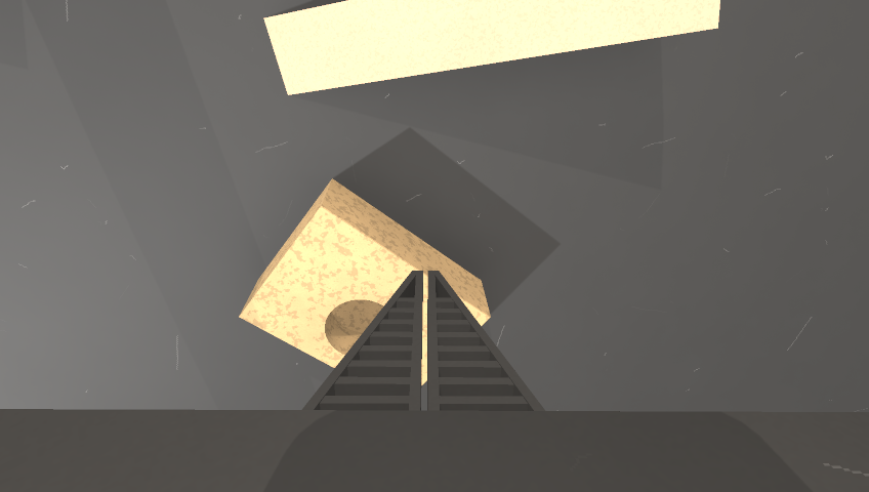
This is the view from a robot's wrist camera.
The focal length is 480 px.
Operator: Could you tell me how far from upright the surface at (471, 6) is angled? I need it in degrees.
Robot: 74
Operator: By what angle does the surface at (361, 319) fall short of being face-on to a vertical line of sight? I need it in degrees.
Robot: 0
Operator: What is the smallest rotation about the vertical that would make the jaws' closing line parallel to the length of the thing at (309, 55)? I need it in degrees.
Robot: 11
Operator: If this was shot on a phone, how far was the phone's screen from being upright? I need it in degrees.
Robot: 62
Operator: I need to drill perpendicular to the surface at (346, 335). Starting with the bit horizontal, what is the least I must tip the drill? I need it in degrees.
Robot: 0
